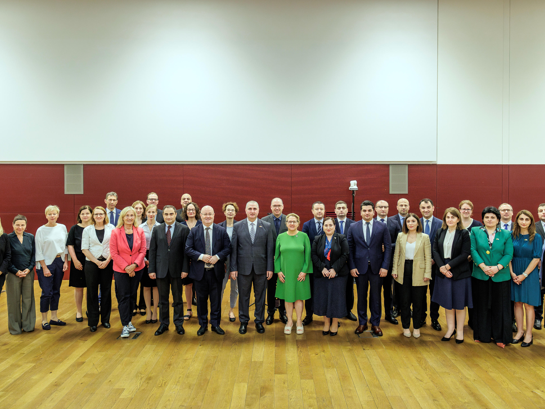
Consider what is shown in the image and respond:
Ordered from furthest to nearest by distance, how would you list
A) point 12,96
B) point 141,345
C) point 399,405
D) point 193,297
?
point 12,96
point 193,297
point 141,345
point 399,405

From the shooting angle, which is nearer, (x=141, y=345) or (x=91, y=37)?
(x=141, y=345)

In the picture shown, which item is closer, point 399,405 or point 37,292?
point 399,405

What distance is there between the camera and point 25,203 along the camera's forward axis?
7.83 metres

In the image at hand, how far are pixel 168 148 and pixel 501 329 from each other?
6704 millimetres

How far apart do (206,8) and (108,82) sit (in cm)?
267

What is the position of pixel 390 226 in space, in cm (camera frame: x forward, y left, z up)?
(492, -161, -30)

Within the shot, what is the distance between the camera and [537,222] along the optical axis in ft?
17.4

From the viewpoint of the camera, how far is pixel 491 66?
25.8 ft

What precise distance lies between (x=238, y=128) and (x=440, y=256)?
5.06 meters

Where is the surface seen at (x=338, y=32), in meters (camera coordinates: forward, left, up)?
(7.86, -1.44, 3.76)

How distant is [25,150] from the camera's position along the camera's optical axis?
7.74m

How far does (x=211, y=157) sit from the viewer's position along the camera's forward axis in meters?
7.88

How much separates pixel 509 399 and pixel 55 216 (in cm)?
547

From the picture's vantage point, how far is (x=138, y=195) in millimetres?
7900

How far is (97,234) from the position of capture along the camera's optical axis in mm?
4692

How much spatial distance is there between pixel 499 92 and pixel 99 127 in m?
8.75

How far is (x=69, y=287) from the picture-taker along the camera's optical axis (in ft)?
23.8

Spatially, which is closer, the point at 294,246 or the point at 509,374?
the point at 509,374

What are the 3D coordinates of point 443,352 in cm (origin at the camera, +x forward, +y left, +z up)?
(399, -191, -164)

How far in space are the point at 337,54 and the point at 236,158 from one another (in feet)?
10.4

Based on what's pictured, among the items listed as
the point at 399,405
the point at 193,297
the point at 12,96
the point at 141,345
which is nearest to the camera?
the point at 399,405

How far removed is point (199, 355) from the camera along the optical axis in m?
3.93
